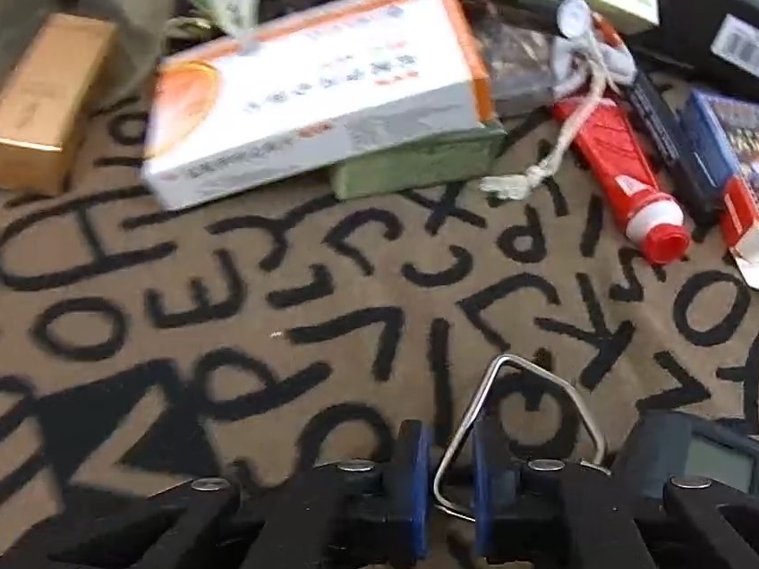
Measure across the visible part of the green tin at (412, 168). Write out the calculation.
True size: about 6.5 cm
Opposite edges: (332, 187), (504, 147)
Size in the image = sqrt((504 - 332)^2 + (187 - 147)^2) = 177 px
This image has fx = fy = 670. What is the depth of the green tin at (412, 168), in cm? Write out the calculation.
Depth = focal length * true size / size in the image = 670 * 6.5 / 177 = 24.6 cm
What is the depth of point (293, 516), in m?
0.082
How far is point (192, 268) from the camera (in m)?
0.196
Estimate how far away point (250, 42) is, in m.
0.226
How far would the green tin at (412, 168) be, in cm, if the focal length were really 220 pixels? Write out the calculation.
Depth = focal length * true size / size in the image = 220 * 6.5 / 177 = 8.1 cm
